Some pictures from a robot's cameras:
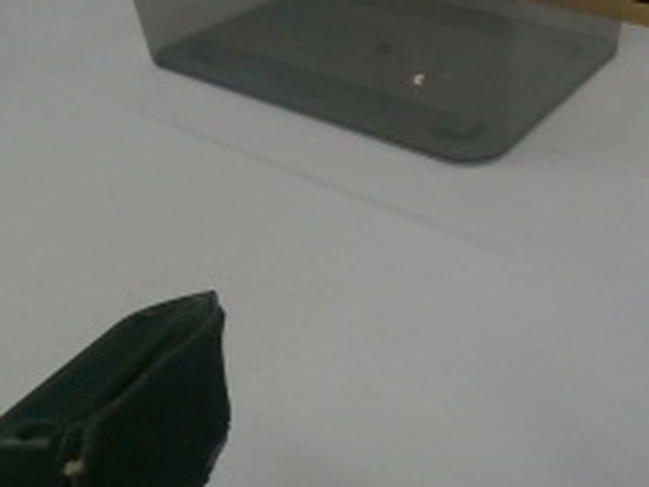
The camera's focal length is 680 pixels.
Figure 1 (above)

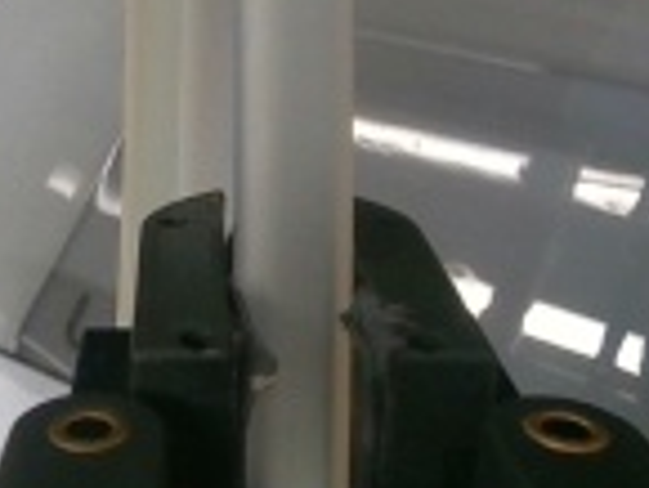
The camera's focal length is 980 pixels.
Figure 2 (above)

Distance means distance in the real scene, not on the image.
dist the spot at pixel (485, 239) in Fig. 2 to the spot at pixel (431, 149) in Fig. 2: 3.7 centimetres
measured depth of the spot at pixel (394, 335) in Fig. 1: 21.7 centimetres
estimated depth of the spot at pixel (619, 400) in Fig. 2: 28.3 centimetres
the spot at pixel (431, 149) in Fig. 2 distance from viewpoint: 32.9 centimetres
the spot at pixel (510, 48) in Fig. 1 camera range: 26.4 centimetres
